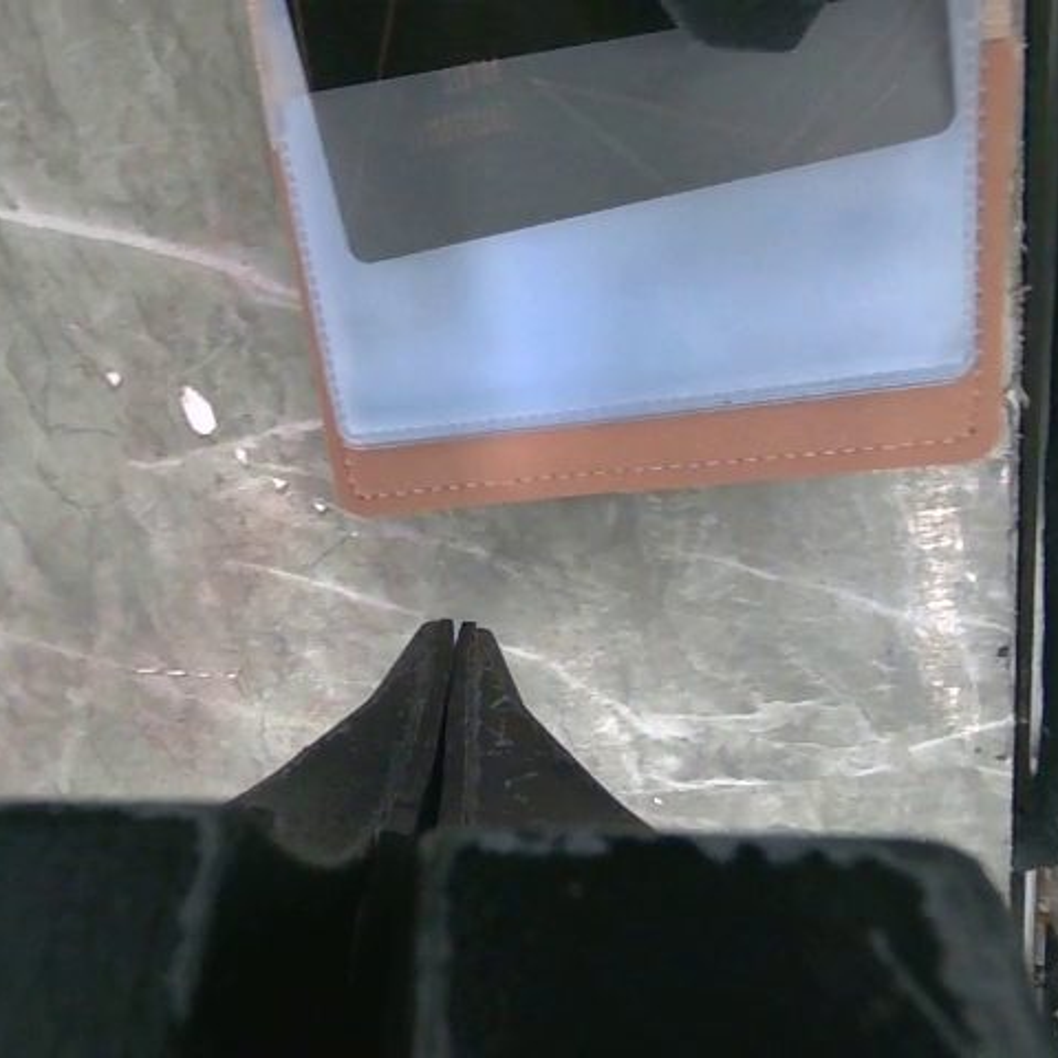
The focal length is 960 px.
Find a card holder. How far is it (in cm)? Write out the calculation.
Position in the image: (635, 303)
Edge pixels: (300, 256), (1010, 256)
Apparent span = 1010 − 300 = 710 px
Physical span ≈ 10.2 cm
Depth = focal length × physical span ÷ apparent span = 960 × 10.2 ÷ 710 = 13.8 cm
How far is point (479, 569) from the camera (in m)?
0.168
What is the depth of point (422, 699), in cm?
10.8
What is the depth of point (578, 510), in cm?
16.2
